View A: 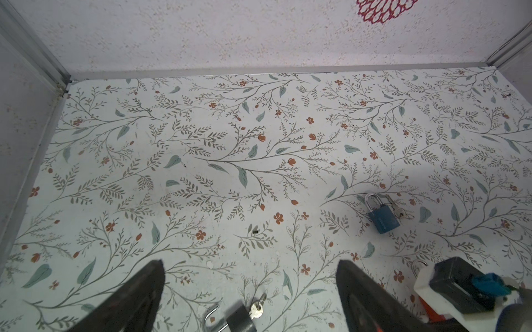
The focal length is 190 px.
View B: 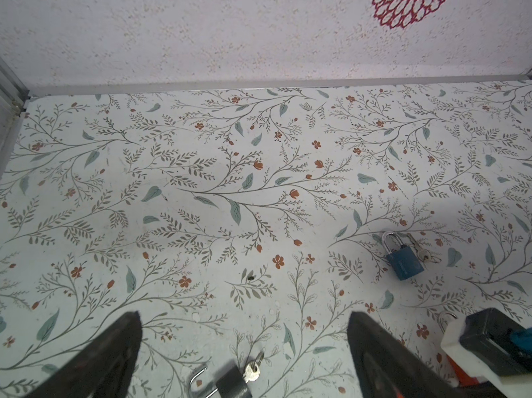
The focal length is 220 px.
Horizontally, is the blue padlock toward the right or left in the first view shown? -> right
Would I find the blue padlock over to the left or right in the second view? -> right
